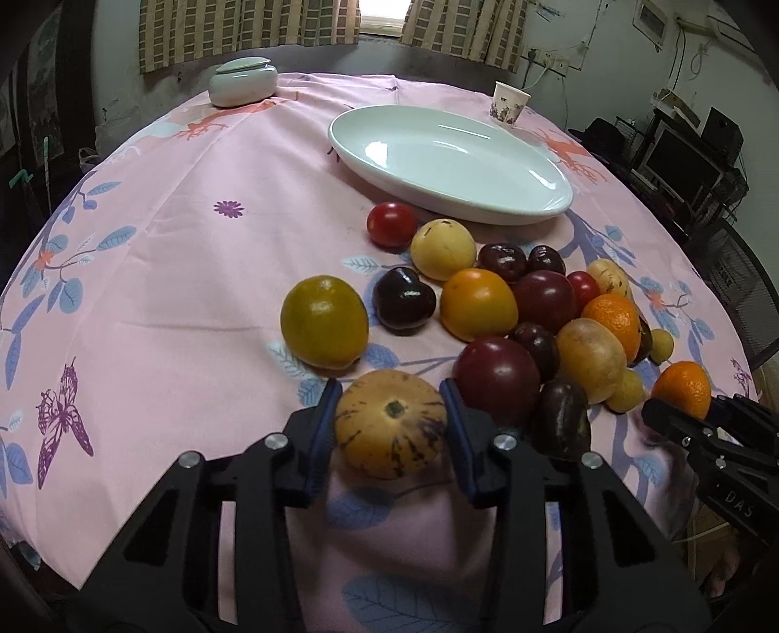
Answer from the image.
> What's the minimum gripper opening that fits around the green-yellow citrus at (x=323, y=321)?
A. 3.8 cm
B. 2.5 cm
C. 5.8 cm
A. 3.8 cm
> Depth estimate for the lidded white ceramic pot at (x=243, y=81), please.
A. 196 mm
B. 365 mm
B. 365 mm
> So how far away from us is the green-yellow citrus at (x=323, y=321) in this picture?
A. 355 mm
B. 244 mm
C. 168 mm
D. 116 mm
D. 116 mm
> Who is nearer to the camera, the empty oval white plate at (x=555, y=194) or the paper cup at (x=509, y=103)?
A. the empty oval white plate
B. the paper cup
A. the empty oval white plate
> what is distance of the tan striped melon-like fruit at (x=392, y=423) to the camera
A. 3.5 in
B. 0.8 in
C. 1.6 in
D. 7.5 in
A. 3.5 in
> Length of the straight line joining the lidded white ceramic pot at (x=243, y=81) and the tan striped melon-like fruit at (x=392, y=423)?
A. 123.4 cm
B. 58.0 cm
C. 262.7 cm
B. 58.0 cm
